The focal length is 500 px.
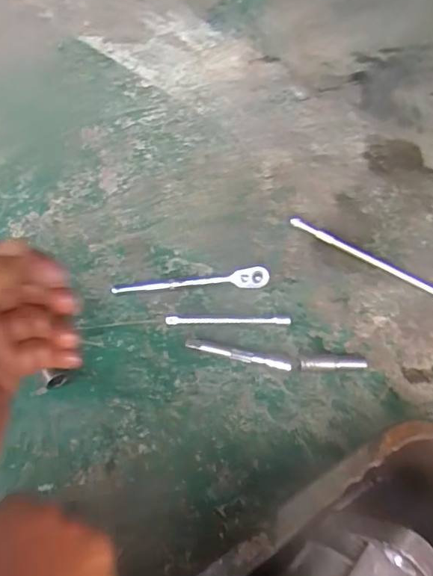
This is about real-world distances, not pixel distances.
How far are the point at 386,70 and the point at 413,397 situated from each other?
2.046 feet

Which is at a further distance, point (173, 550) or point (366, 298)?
point (366, 298)

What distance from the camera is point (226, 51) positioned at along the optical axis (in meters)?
0.917

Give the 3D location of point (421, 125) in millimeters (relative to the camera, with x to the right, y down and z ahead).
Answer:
(342, -270, 847)

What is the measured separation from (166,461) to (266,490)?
10.8 cm

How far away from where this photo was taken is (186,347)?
1.926 feet

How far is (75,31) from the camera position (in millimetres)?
935

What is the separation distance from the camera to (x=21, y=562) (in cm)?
25.7

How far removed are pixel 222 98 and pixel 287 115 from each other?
0.111 metres

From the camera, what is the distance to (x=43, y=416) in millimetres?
531

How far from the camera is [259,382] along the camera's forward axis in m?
0.574

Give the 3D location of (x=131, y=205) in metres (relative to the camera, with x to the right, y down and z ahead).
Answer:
(-0.117, -0.113, 0.708)

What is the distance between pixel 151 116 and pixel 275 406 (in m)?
0.506

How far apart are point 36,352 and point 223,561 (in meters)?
0.227

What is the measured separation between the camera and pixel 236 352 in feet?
1.909

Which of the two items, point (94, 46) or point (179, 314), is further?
point (94, 46)

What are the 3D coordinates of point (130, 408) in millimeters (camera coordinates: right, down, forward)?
(-95, 133, 547)

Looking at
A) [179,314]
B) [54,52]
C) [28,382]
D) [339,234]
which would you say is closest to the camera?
[28,382]

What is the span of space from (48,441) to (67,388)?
0.205 ft

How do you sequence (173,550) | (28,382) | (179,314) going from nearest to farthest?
(173,550) < (28,382) < (179,314)

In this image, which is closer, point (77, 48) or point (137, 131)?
point (137, 131)

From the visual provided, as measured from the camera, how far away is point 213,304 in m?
0.632

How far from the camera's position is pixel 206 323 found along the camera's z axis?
0.612m
